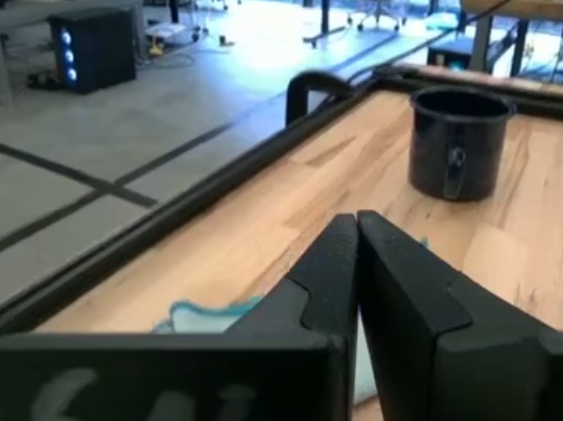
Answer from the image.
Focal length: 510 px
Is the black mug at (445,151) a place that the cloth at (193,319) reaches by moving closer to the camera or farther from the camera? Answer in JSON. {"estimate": "farther"}
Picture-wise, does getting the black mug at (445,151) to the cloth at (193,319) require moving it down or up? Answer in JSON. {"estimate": "down"}
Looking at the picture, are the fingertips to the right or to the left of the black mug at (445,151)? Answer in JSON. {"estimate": "left"}
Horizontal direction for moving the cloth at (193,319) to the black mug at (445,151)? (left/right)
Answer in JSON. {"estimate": "right"}
